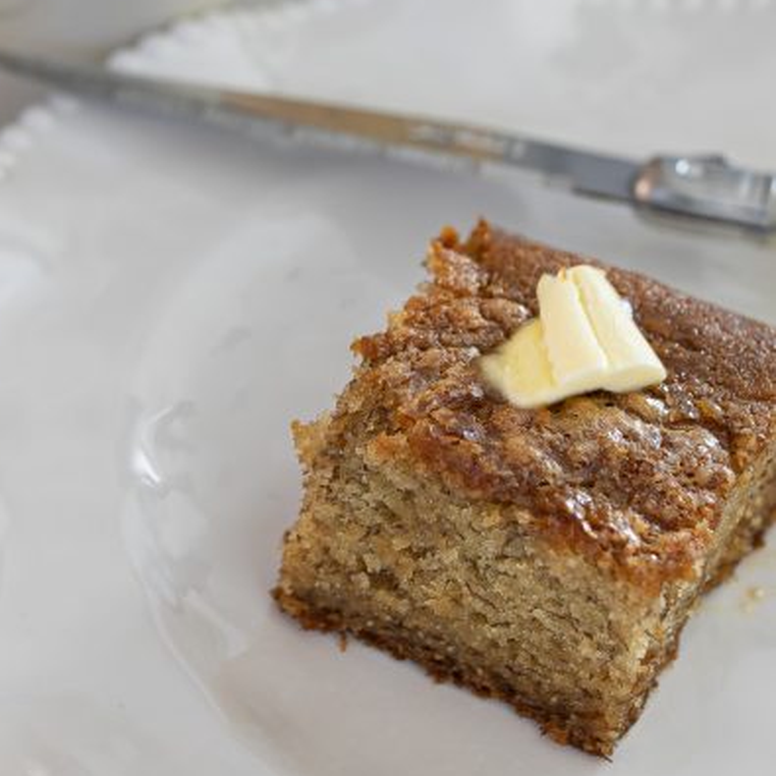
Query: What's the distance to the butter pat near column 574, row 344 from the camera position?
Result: around 47.7 centimetres
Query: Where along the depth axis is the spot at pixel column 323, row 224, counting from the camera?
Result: around 55.1 centimetres
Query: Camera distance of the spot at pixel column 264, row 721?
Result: around 47.3 centimetres
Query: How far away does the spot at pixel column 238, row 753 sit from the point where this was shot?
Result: around 46.5 centimetres
